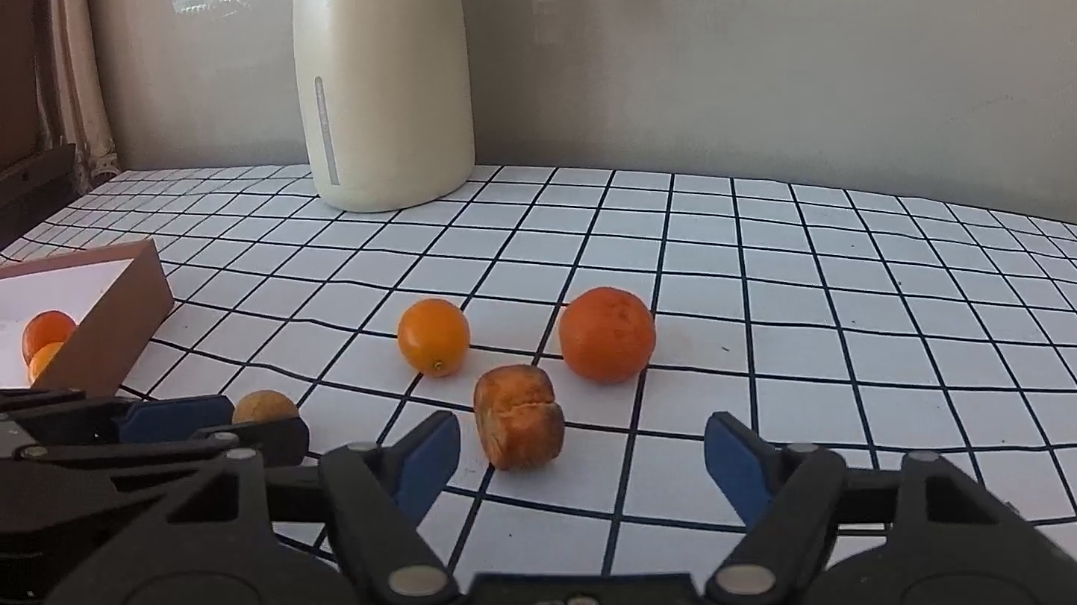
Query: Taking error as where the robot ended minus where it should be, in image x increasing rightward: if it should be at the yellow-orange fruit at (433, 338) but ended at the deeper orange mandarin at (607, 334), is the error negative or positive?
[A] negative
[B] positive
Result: B
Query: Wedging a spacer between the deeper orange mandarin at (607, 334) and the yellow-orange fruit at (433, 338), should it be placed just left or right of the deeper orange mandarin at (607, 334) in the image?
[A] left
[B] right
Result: A
